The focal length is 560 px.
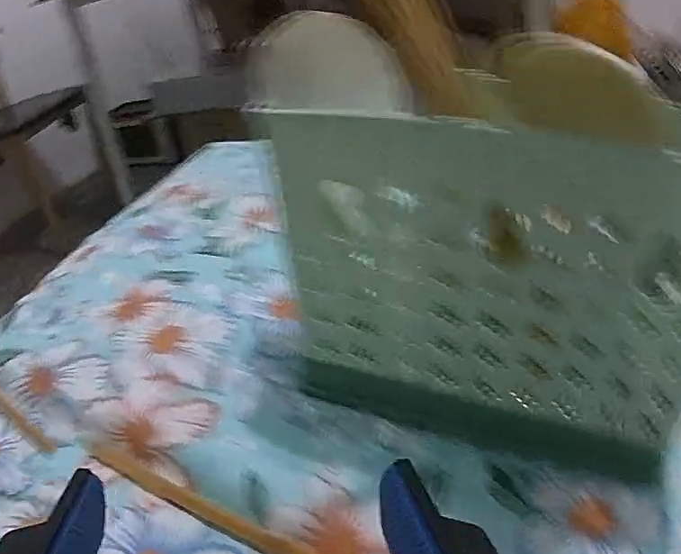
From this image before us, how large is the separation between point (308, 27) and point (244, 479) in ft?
0.644

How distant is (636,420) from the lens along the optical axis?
202 mm

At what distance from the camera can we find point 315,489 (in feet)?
0.693

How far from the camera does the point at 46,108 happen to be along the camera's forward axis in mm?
1353

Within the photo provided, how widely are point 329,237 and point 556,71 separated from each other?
0.110 meters

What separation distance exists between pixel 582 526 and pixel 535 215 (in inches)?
4.88

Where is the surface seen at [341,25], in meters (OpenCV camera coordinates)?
(0.004, -0.114, 0.235)

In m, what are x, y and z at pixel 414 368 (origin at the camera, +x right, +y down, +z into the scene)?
(0.033, 0.039, 0.239)

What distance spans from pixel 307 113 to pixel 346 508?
5.87 inches

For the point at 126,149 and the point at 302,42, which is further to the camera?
the point at 126,149

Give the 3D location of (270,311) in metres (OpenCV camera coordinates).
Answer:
(-0.039, 0.019, 0.308)

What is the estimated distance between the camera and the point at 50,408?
25.6 cm

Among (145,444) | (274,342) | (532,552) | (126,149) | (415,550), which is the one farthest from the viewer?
(126,149)

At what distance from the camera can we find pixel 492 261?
19.3 cm

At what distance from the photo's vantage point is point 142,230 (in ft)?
1.364

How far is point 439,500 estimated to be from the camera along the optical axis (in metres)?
0.209

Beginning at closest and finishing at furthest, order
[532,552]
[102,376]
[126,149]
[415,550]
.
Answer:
[415,550] < [532,552] < [102,376] < [126,149]

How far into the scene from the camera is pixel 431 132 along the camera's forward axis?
0.175 meters

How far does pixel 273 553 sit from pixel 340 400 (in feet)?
0.287

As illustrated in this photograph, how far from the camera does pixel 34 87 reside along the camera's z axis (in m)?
1.676

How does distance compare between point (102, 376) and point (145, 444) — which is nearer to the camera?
point (145, 444)

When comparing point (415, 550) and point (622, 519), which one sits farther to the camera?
point (622, 519)

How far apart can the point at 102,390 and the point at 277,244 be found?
5.90 inches
